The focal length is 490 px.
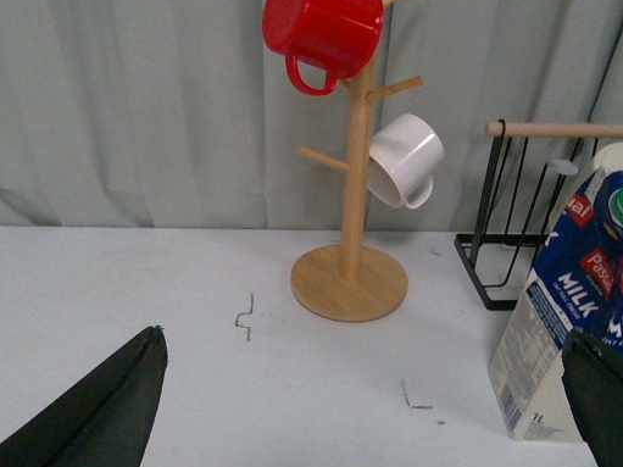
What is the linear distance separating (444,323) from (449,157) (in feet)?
0.62

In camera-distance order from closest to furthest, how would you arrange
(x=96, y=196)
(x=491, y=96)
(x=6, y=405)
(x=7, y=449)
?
(x=7, y=449)
(x=6, y=405)
(x=491, y=96)
(x=96, y=196)

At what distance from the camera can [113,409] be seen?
0.257ft

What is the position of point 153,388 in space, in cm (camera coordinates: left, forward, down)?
(3.1, 9.4, 3.0)

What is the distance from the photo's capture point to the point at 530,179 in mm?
552

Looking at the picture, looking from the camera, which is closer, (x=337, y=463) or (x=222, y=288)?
(x=337, y=463)

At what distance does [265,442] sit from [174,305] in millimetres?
187

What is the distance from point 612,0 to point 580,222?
26.3cm

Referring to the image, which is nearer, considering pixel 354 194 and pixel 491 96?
pixel 354 194

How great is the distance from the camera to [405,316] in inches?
19.39

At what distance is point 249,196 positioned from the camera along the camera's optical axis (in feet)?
1.93

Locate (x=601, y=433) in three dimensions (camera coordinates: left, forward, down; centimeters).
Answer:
(-5.3, 8.8, 3.7)

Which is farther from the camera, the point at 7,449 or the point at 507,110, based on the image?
the point at 507,110

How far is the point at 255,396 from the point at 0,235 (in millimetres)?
420

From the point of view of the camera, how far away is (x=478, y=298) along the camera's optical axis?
519mm

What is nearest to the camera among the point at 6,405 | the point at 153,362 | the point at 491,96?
the point at 153,362

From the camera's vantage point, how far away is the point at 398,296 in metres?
0.50

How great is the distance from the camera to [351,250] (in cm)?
49.8

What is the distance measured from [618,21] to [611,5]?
0.92 inches

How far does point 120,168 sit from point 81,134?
57 millimetres

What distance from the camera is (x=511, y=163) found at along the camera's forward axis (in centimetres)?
53.3

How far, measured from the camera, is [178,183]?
0.57 metres

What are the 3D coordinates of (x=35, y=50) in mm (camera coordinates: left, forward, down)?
(266, 464, -177)
